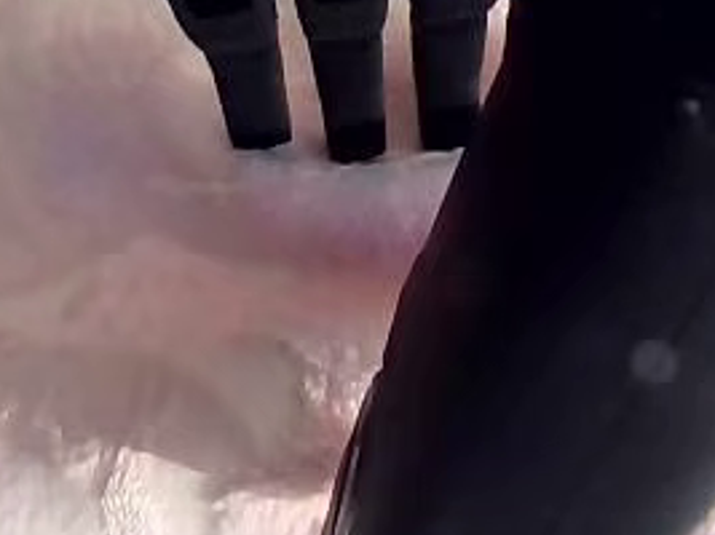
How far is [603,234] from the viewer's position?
1.97 inches

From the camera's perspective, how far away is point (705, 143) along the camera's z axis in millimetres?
46

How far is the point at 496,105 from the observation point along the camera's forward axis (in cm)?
5.6

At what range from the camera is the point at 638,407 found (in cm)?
5.5

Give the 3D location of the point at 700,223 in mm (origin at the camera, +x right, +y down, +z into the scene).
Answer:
(21, -3, 48)

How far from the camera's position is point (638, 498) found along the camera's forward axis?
6.0cm

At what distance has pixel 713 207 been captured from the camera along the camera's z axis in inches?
1.85

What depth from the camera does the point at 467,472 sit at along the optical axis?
0.208 feet

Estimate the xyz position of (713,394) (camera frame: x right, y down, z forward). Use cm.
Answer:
(2.4, 0.9, 5.4)

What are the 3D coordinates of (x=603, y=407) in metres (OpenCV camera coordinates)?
(0.017, 0.010, 0.056)

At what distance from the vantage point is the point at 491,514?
0.064 m

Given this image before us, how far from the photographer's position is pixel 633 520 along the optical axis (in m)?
0.062
